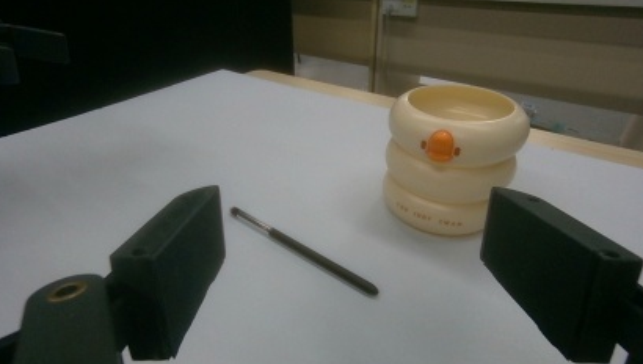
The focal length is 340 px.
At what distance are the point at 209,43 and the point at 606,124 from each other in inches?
78.13

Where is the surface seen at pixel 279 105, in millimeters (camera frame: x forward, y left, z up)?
(523, 64, 117)

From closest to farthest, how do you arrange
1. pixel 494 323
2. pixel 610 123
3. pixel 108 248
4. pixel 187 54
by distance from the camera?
1. pixel 494 323
2. pixel 108 248
3. pixel 187 54
4. pixel 610 123

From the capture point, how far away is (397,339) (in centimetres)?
20.9

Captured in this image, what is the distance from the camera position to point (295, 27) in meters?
1.952

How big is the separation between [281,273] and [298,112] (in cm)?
29.9

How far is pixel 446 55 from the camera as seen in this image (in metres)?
1.583

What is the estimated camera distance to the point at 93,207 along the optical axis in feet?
1.060

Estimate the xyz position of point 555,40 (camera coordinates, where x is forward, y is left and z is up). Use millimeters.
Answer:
(1316, -912, 553)

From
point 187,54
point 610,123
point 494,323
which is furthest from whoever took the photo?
point 610,123

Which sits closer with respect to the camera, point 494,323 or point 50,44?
point 494,323

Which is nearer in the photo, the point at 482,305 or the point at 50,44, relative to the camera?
the point at 482,305

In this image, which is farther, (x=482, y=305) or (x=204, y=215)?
(x=482, y=305)

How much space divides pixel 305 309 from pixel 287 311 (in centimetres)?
1.2

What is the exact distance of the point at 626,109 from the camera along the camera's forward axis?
1.300 m

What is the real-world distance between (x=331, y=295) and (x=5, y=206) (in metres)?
0.333

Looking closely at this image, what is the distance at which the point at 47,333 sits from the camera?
50mm

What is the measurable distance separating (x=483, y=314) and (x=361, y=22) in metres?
1.741

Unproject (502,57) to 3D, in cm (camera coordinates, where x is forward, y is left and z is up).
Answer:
(145.6, -77.9, 53.6)

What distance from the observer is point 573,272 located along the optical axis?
6.5 centimetres

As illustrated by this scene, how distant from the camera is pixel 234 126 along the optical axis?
1.535ft

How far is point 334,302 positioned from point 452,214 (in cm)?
11.1

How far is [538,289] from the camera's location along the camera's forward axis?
7.5cm
